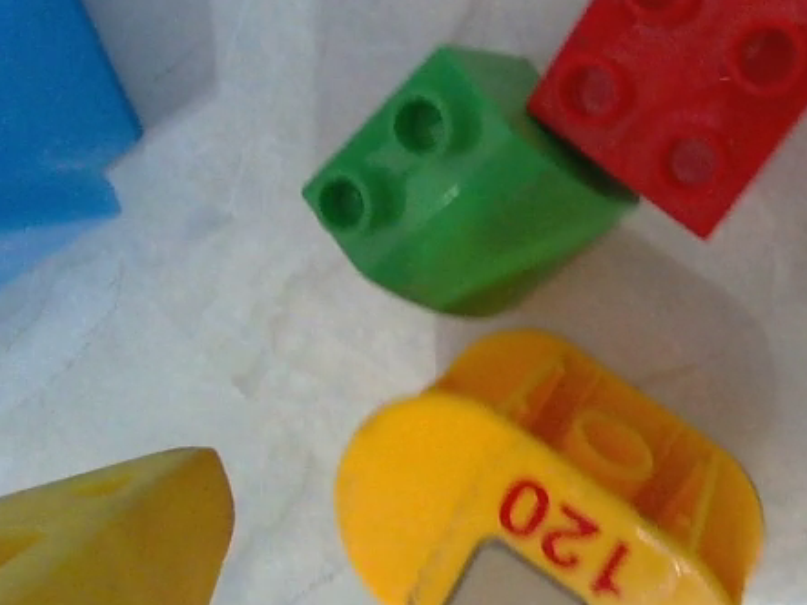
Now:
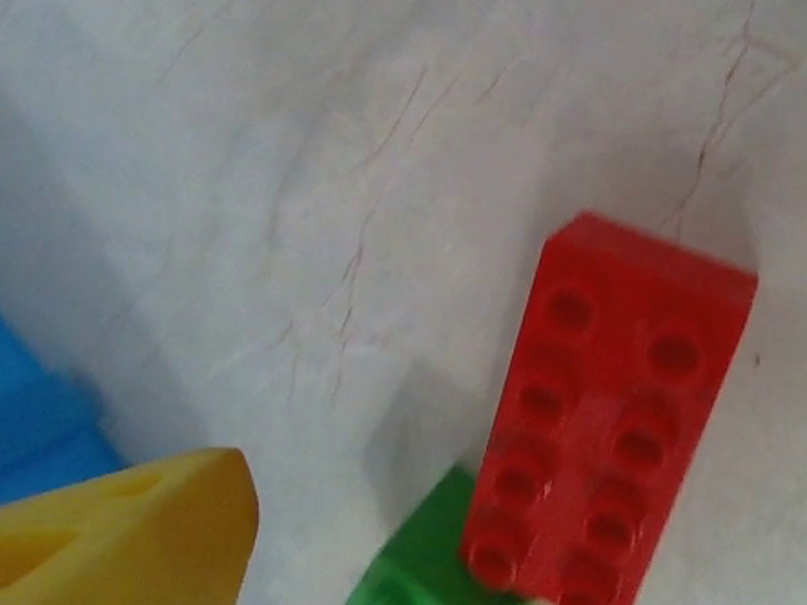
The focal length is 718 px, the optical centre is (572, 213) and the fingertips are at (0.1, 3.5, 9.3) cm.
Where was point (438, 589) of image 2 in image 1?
[504, 110]
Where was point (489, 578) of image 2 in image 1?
[574, 120]
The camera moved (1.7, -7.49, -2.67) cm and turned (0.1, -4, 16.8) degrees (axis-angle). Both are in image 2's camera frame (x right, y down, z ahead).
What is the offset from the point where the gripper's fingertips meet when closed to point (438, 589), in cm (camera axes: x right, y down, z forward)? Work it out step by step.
Same point in image 1: (504, 110)
Lens distortion: small
With the camera's turn undone = (504, 110) rotated by (-0.1, 4, -16.8) degrees = (527, 128)
Shift in y = 128 - 589 = -461 px
Pixels from centre = 128 - 213 = -85 px
Depth = (focal length * move down - pixels from centre * move ahead) / shift = (718 * (-7.49) - (-85) * (-2.67)) / (-461) = (-5377.82 - 226.95) / (-461) = -5604.77 / (-461) = 12.2 cm
Right of the camera = (x - centre x) * depth / focal length = (438 - 572) * 12.2 / 718 = -2.3 cm
Down from the camera = (y - centre y) * depth / focal length = (589 - 213) * 12.2 / 718 = 6.4 cm
From the fingertips = (right, down, depth) - fingertips = (-2.3, 6.4, 12.2) - (0.1, 3.5, 9.3) = (-2.4, 2.9, 2.9) cm
Between the fingers? no
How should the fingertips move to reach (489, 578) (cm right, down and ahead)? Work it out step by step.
Same point in image 1: (574, 120)
Lens distortion: small
With the camera's turn undone = (574, 120) rotated by (-0.1, 4, -16.8) degrees = (597, 117)
Shift in y = 117 - 578 = -461 px
Pixels from centre = 117 - 213 = -96 px
Depth = (focal length * move down - pixels from centre * move ahead) / shift = (718 * (-7.49) - (-96) * (-2.67)) / (-461) = (-5377.82 - 256.32) / (-461) = -5634.14 / (-461) = 12.2 cm
Right of the camera = (x - centre x) * depth / focal length = (489 - 572) * 12.2 / 718 = -1.4 cm
Down from the camera = (y - centre y) * depth / focal length = (578 - 213) * 12.2 / 718 = 6.2 cm
From the fingertips = (right, down, depth) - fingertips = (-1.4, 6.2, 12.2) - (0.1, 3.5, 9.3) = (-1.5, 2.7, 2.9) cm
Between the fingers? no
